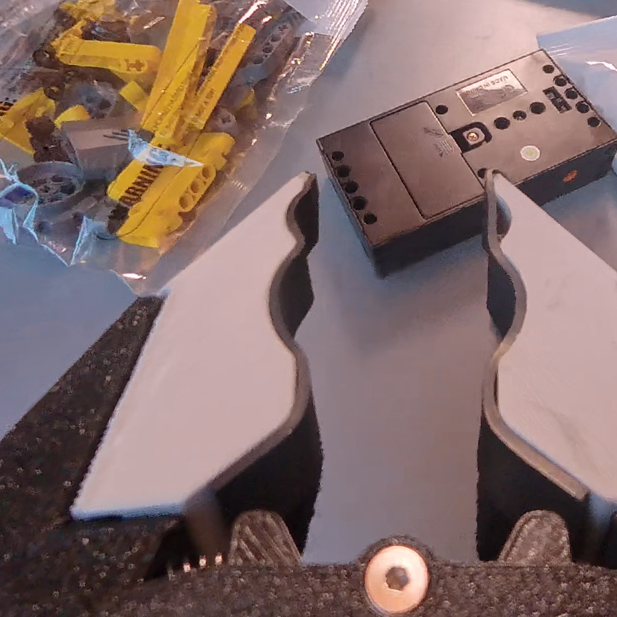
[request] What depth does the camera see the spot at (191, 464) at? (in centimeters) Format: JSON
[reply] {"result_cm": 7.4}
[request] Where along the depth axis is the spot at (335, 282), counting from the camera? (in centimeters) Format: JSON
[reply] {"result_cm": 21.2}
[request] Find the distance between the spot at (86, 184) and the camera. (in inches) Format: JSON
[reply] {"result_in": 9.0}
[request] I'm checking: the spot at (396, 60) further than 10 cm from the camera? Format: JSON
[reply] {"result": true}
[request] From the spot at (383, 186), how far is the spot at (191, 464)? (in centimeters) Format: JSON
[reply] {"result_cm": 14.4}
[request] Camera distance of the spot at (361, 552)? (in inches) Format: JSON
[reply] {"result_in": 7.0}
